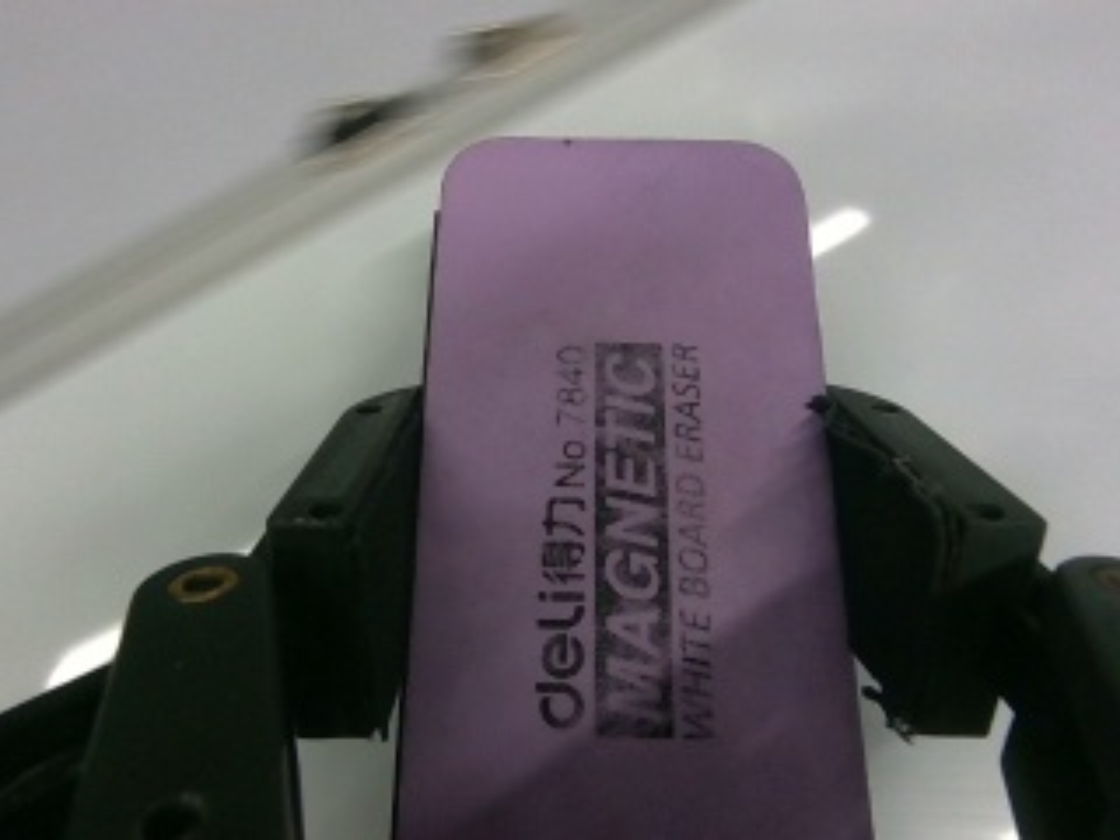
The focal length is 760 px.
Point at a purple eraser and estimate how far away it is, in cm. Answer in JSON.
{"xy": [631, 680], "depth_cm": 7.6}
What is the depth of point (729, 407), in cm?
8.6
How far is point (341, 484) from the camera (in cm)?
7.2
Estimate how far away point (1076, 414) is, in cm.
11.9
